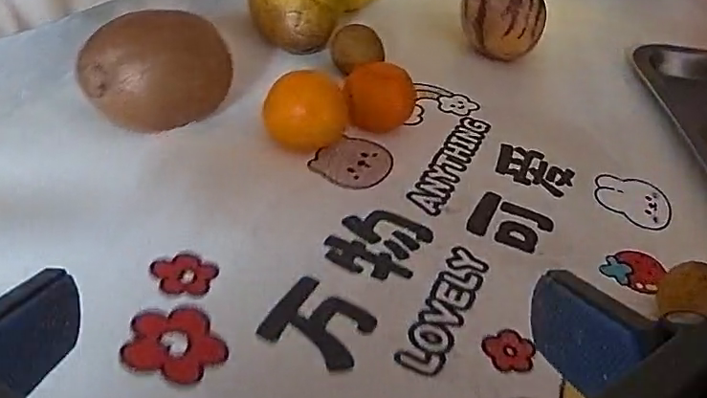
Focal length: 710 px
width of the large brown fruit at x=152, y=68: 6.2 centimeters
the small round orange citrus at x=306, y=102 width (real): 3.4 centimeters
distance from the large brown fruit at x=152, y=68 to the small round orange citrus at x=306, y=102: 6.2 centimeters
